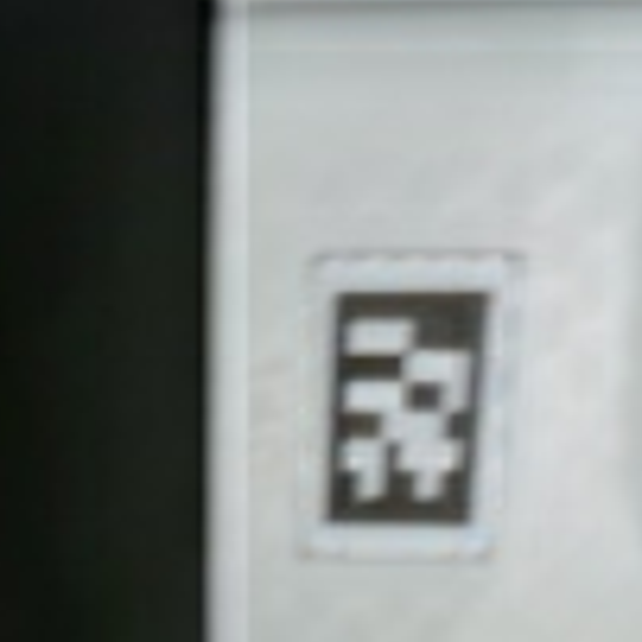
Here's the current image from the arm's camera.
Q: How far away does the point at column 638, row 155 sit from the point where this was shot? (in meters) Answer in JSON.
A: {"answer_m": 0.126}
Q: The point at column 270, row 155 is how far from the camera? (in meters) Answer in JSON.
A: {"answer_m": 0.124}
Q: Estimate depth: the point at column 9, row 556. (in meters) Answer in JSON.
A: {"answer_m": 0.148}
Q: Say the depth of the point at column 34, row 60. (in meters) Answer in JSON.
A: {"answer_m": 0.130}
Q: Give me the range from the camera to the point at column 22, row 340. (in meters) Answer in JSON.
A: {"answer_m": 0.140}
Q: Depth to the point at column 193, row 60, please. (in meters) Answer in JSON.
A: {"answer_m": 0.131}
